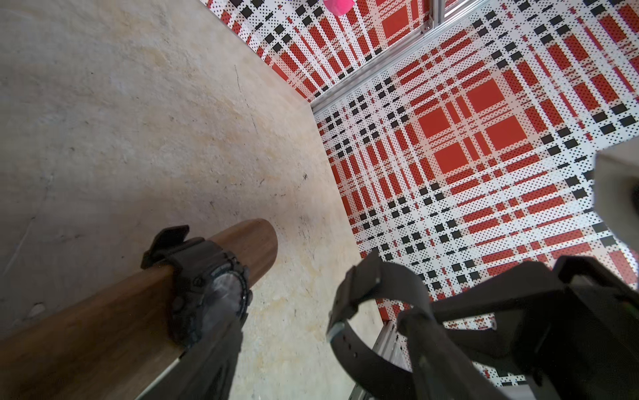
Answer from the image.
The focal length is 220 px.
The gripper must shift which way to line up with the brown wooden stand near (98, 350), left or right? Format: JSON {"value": "left"}
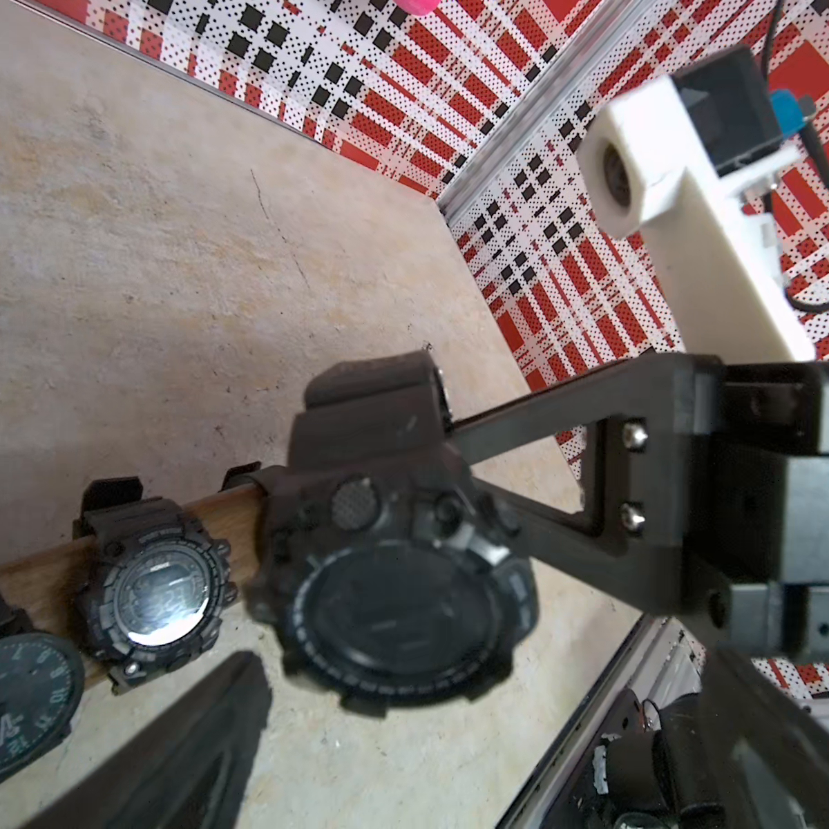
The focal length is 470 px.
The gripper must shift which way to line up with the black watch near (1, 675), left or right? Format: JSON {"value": "left"}
